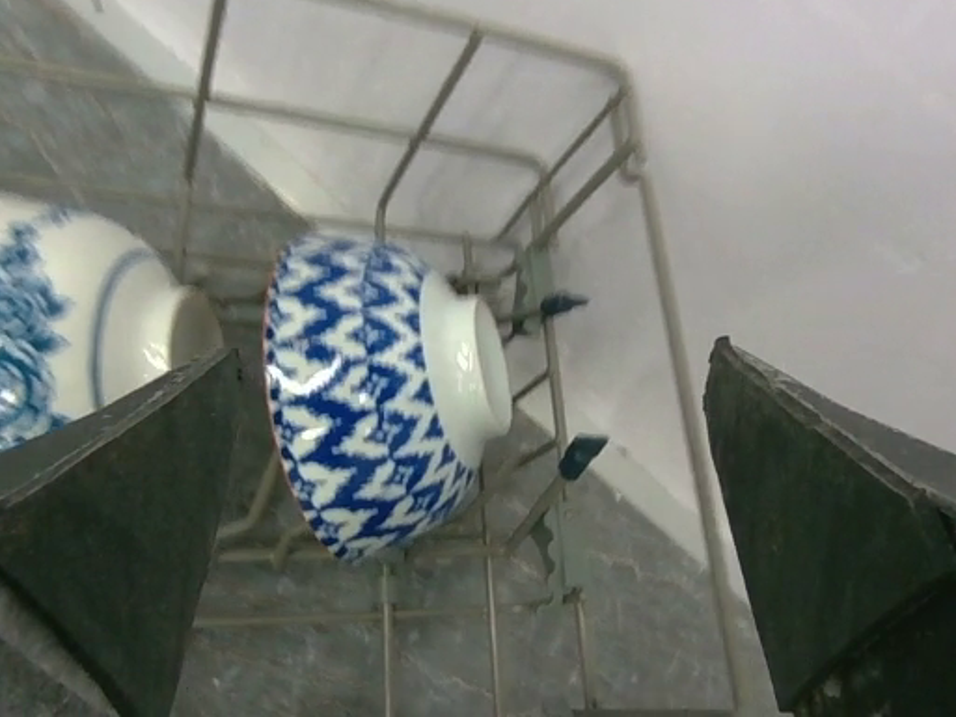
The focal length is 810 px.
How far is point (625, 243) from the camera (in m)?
0.360
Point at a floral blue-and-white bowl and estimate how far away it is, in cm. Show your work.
Pixel: (388, 390)
Edge pixels: (352, 239), (421, 533)
Apparent size = √((421 − 352)² + (533 − 239)²) = 302 px
True size ≈ 9.8 cm
Distance from the camera = focal length × true size ÷ apparent size = 810 × 9.8 ÷ 302 = 26.3 cm
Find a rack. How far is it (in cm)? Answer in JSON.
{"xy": [520, 274], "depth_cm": 35.7}
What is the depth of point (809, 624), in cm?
10.2
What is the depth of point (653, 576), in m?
0.399
